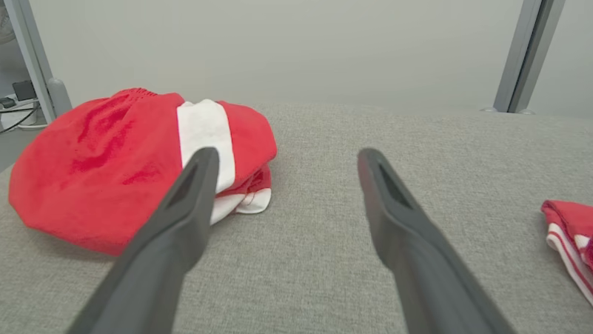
Which has the larger distance to the camera, pixel <332, 245> or pixel <401, 151>? -> pixel <401, 151>
In this picture, how far from the camera is pixel <32, 198>? -> 24.0 centimetres
how far past pixel <351, 229> is pixel <324, 31>, depth-wise -> 40.7 centimetres
